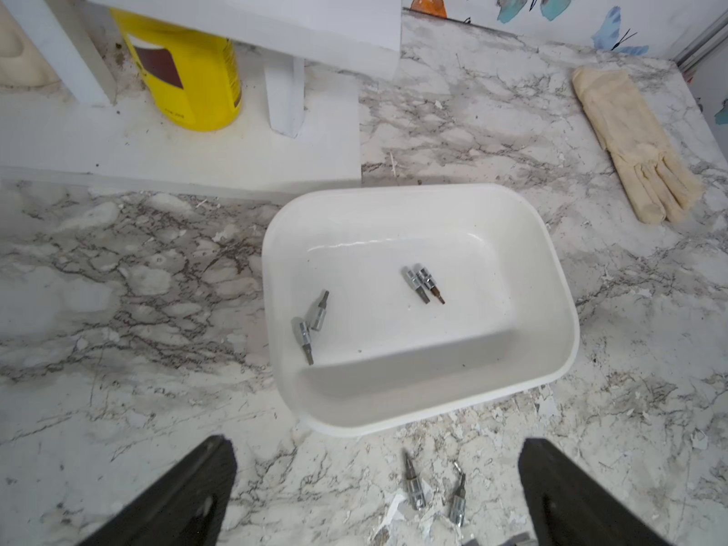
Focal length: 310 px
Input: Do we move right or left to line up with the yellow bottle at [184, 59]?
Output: The answer is left.
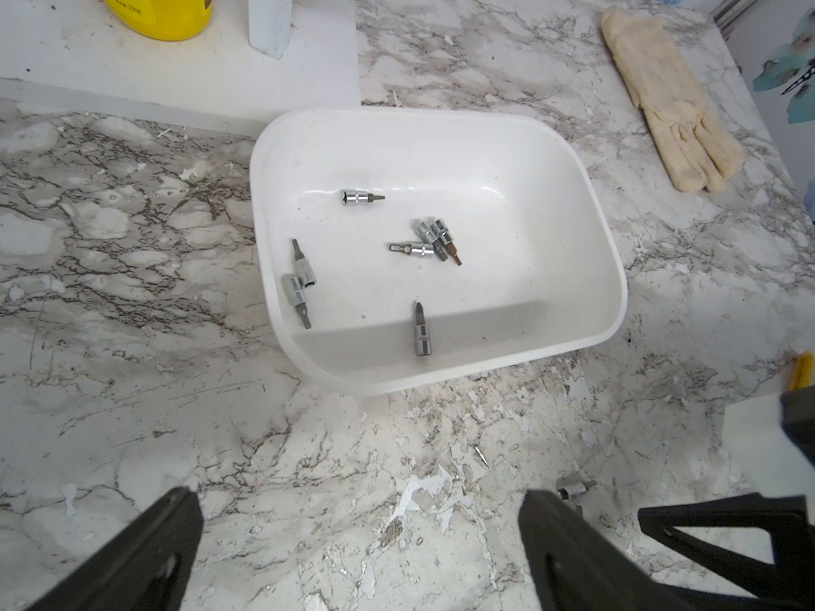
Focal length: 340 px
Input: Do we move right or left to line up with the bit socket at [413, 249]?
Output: The answer is right.
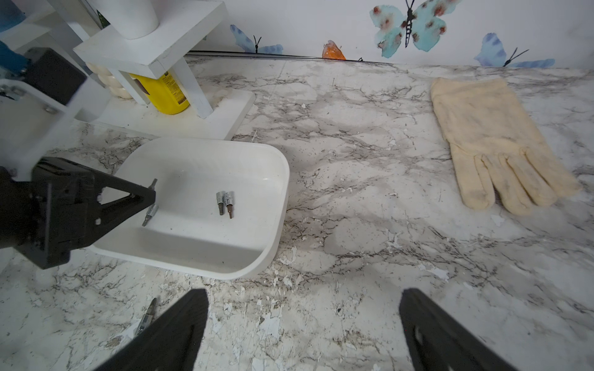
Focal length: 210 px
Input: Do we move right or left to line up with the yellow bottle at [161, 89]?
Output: The answer is left.
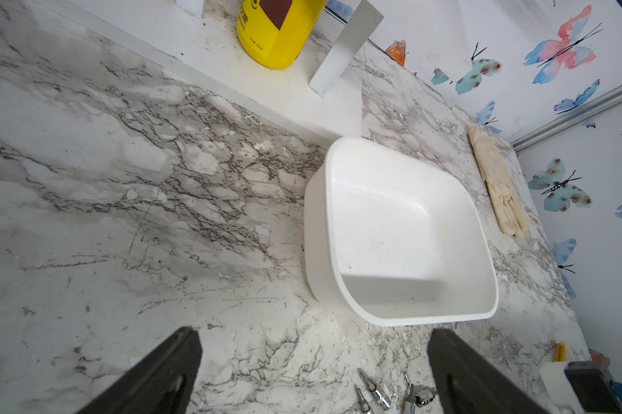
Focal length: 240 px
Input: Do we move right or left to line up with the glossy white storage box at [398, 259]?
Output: The answer is right.
